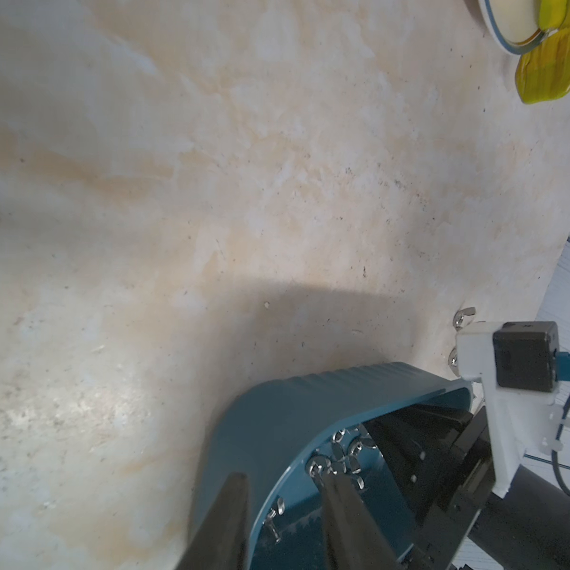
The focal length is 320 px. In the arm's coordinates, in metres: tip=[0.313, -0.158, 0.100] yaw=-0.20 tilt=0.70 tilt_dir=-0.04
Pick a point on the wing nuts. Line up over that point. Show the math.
Wing nuts: pixel (319, 463)
Where the gripper would land: (163, 357)
Gap right in the image ≈ 0.109 m
Gap up in the image ≈ -0.131 m
Image right, in the arm's axes = (cos(yaw), sin(yaw)) = (cos(-0.20), sin(-0.20)) = (0.980, -0.199)
Image up, in the arm's axes = (-sin(yaw), cos(yaw)) = (0.199, 0.980)
Move = gap right · image right + gap up · image up = 0.109 · (0.980, -0.199) + (-0.131) · (0.199, 0.980) = (0.081, -0.150) m
Target = tip + move = (0.313, -0.158) + (0.081, -0.150) = (0.394, -0.308) m
Length of the move = √(0.081² + (-0.150)²) = 0.170 m
Already lined up (within 0.02 m)? 0.170 ≥ 0.02, so no
